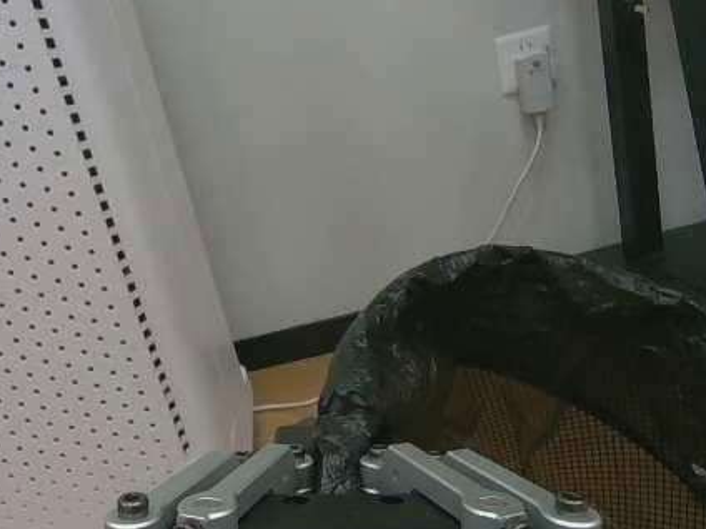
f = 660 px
Query: Does the spot at pixel x=325, y=168 lie farther from the camera than the trash bin at x=593, y=430? True or false?
Result: True.
Query: Does the spot at pixel x=278, y=285 lie farther from the camera than the spot at pixel x=112, y=108? True or false?
Result: True.
Query: Does the spot at pixel x=606, y=243 lie farther from the camera than the spot at pixel x=588, y=351? True or false?
Result: True.
Query: Does the spot at pixel x=686, y=44 lie farther from the camera than the spot at pixel x=698, y=185? True or false?
Result: False.
